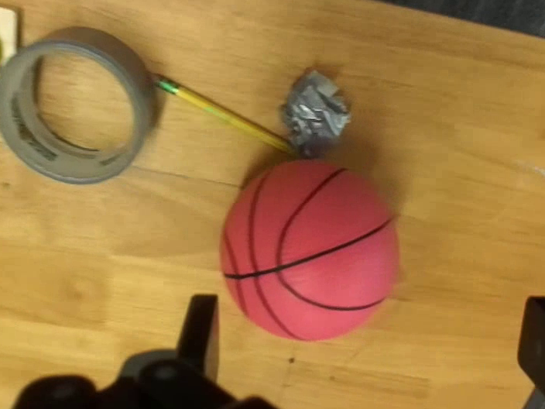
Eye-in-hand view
What's the distance to the pencil seen at column 227, row 113 from the camera position? (in millimeters)
Answer: Approximately 396 millimeters
Straight-line distance, the pencil seen at column 227, row 113 to point column 289, row 93? (in millimeters)
Answer: Approximately 45 millimeters
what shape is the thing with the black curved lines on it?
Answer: it's round, like a sphere.
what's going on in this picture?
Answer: a pink ball with black lines sits on a wooden table with a roll of tape, a pencil and a crumpled silvery lump, with dark gripper parts at the bottom and right edges.
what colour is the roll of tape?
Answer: the roll of tape is grey.
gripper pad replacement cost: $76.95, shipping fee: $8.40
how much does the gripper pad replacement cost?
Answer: the gripper pad replacement costs $76.95.
